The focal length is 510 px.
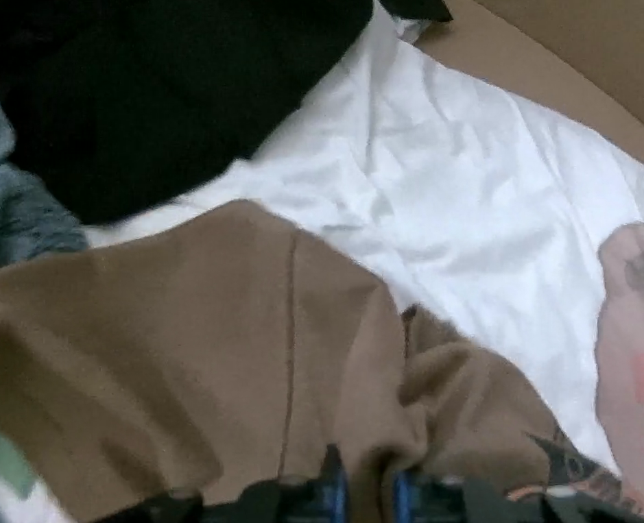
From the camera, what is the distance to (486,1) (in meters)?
0.493

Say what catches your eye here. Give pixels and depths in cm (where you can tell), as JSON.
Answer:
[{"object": "brown T-shirt", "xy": [151, 349]}, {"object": "black garment", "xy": [151, 60], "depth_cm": 23.7}]

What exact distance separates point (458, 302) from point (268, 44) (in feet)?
0.604

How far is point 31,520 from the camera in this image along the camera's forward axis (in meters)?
0.181

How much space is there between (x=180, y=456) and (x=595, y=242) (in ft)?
1.024

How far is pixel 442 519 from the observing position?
3.31 inches

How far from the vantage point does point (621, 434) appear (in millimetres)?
274

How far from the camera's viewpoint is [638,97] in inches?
17.59

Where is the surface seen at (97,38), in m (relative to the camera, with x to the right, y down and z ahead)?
(-0.122, -0.122, 0.237)

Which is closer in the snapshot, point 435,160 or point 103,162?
point 103,162

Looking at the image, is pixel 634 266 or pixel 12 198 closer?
pixel 12 198

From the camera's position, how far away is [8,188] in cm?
19.4

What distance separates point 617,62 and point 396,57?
28.1 cm

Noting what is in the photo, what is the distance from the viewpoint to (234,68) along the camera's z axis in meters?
0.247

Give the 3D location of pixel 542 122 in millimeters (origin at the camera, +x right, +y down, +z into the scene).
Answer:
(177, -119, 383)

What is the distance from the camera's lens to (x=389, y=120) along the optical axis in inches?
12.95

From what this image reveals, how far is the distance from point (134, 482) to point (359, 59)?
0.863 ft

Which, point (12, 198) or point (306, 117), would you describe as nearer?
point (12, 198)
